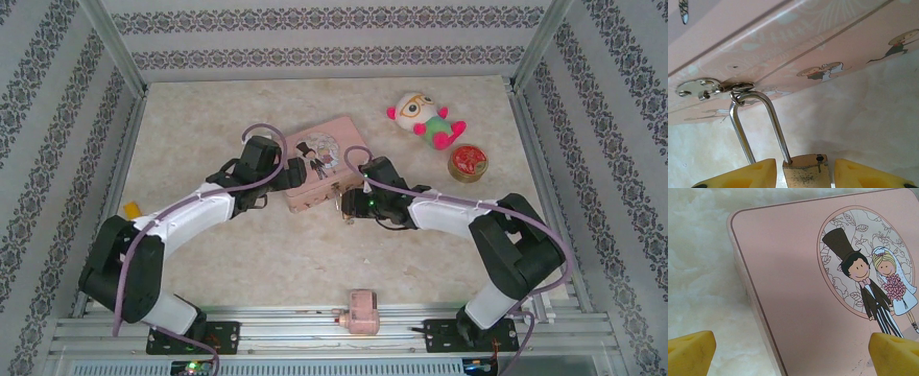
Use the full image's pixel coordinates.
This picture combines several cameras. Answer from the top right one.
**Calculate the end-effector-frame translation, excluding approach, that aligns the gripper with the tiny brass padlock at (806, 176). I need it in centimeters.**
0.1 cm right and 1.6 cm down, then it's aligned.

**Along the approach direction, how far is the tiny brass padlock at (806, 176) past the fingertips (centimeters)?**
The tiny brass padlock at (806, 176): 0.8 cm.

